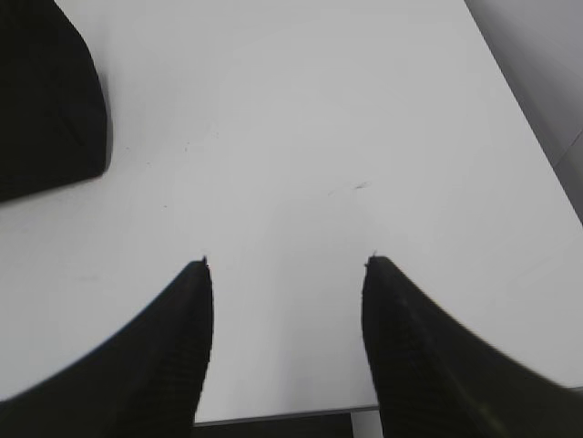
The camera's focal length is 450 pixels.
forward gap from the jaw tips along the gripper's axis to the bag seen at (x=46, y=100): 23.5 cm
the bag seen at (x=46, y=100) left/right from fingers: 17.3 cm left
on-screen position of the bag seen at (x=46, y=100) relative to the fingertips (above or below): above
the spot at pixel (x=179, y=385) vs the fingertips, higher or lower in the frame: lower
